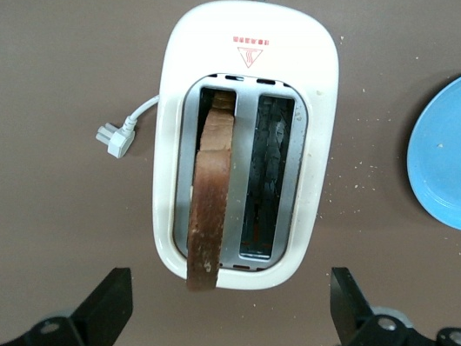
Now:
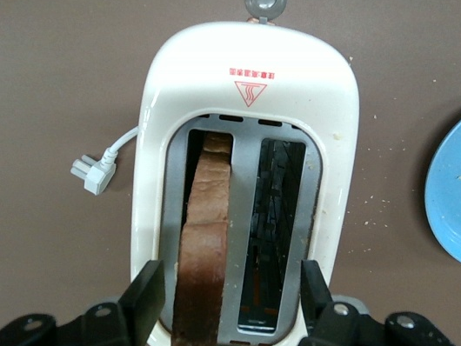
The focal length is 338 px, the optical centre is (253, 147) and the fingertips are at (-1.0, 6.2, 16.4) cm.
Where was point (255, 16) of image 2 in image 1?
out of view
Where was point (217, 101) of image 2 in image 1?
[223, 63]
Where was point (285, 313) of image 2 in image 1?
[278, 242]
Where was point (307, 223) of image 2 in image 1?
[296, 166]
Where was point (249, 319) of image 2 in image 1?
[249, 249]
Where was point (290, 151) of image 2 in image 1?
[282, 108]
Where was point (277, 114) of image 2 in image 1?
[271, 74]
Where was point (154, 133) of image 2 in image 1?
[173, 90]
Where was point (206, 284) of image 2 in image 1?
[215, 189]
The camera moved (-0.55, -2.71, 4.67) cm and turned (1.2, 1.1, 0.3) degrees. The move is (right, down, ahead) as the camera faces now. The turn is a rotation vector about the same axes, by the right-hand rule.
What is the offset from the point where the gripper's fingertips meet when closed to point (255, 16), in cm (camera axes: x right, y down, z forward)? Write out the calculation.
Match in image 1: out of view, so can't triangulate
Depth by eye ~ 19.5 cm
Right of the camera = (x - centre x) * depth / focal length = (255 - 253) * 19.5 / 338 = 0.1 cm
Down from the camera = (y - centre y) * depth / focal length = (16 - 147) * 19.5 / 338 = -7.6 cm
Offset = (right, down, depth) - fingertips = (0.1, -7.6, 19.5) - (-1.0, 6.2, 16.4) = (1.1, -13.8, 3.1) cm
Between the fingers? no
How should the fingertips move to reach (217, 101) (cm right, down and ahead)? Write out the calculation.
Match in image 1: (223, 63)
Lens distortion: small
With the camera's turn undone = (223, 63) rotated by (-1.2, -1.1, -0.3) degrees = (216, 71)
Disparity in y = 71 - 101 = -30 px
Pixels from centre = 71 - 147 = -76 px
Depth = (focal length * move down - pixels from centre * move ahead) / disparity = (338 * (-2.71) - (-76) * 4.67) / (-30) = (-915.98 - (-354.92)) / (-30) = -561.06 / (-30) = 18.7 cm
Right of the camera = (x - centre x) * depth / focal length = (217 - 253) * 18.7 / 338 = -2.0 cm
Down from the camera = (y - centre y) * depth / focal length = (101 - 147) * 18.7 / 338 = -2.5 cm
Offset = (right, down, depth) - fingertips = (-2.0, -2.5, 18.7) - (-1.0, 6.2, 16.4) = (-1.0, -8.7, 2.3) cm
Between the fingers? no
